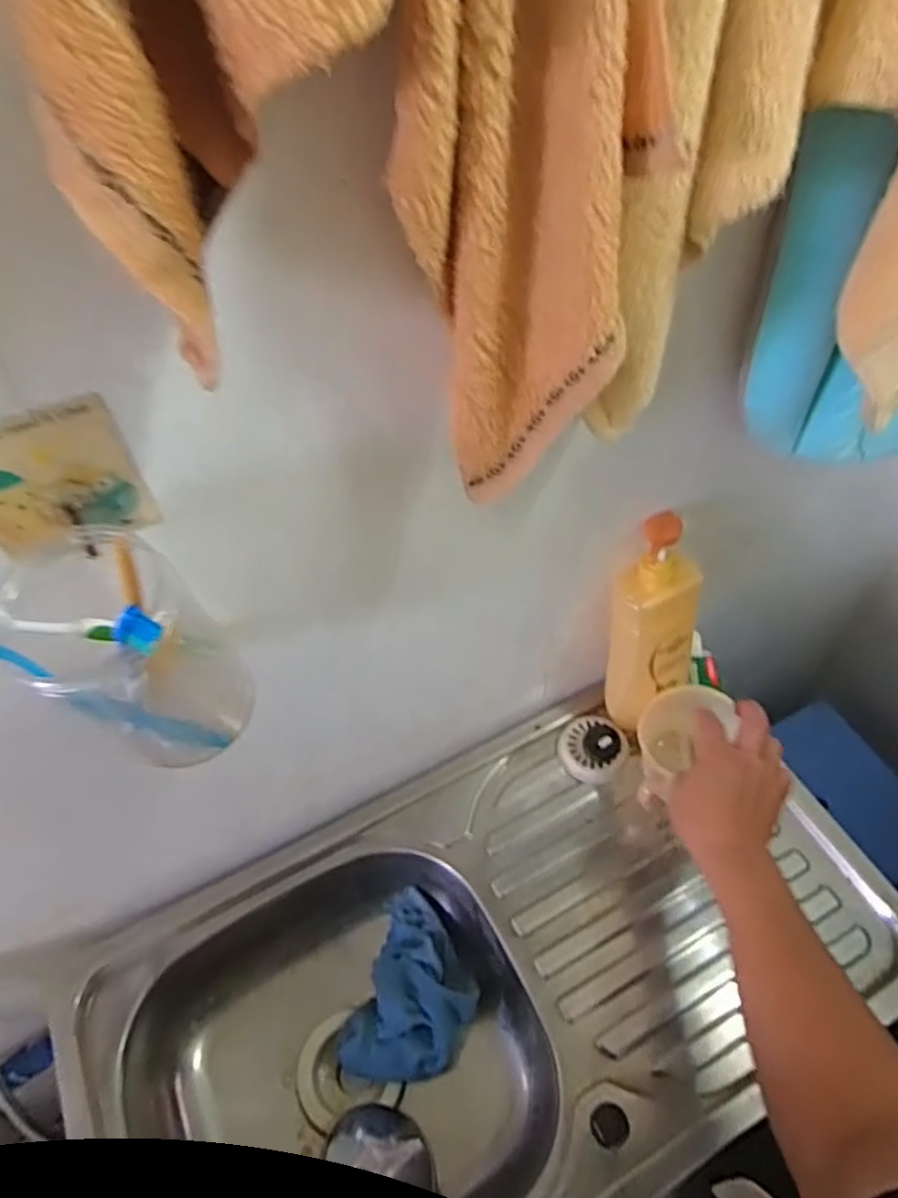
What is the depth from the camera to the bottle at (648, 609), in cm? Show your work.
Edges: (662, 511), (633, 735)
Physical size across the view ≈ 21.5 cm
Size in pixels = √((662 − 633)² + (735 − 511)²) = 226 px
Focal length ≈ 720 px
Depth = focal length × physical size / size in pixels = 720 × 21.5 / 226 = 68.5 cm
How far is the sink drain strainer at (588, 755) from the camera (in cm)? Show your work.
Edges: (556, 749), (629, 749)
Physical size across the view ≈ 7.6 cm
Size in pixels = 629 − 556 = 73 px
Depth = focal length × physical size / size in pixels = 720 × 7.6 / 73 = 75.0 cm
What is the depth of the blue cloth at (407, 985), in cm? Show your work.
Edges: (425, 894), (353, 1080)
Physical size across the view ≈ 20.2 cm
Size in pixels = √((425 − 353)² + (1080 − 894)²) = 199 px
Depth = focal length × physical size / size in pixels = 720 × 20.2 / 199 = 73.1 cm
